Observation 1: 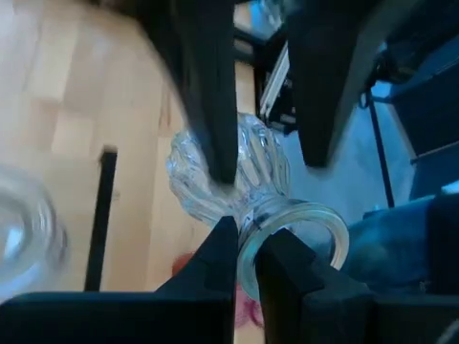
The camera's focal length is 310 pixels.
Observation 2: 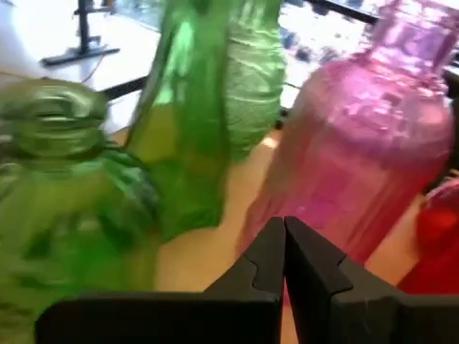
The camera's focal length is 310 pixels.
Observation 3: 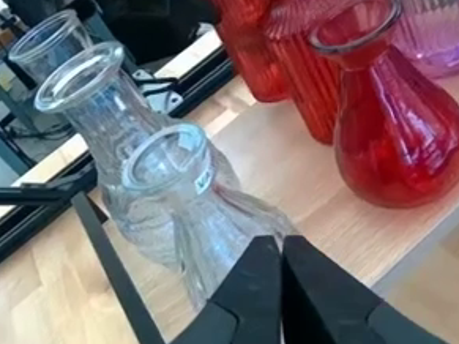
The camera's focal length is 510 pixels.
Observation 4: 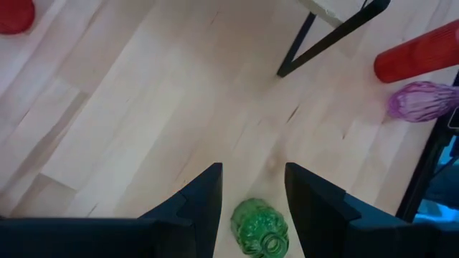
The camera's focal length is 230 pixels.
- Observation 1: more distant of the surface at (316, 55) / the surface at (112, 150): surface at (112, 150)
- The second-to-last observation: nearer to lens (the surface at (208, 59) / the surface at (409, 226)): surface at (409, 226)
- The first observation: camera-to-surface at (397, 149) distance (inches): 103.4
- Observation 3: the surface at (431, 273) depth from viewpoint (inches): 15.8
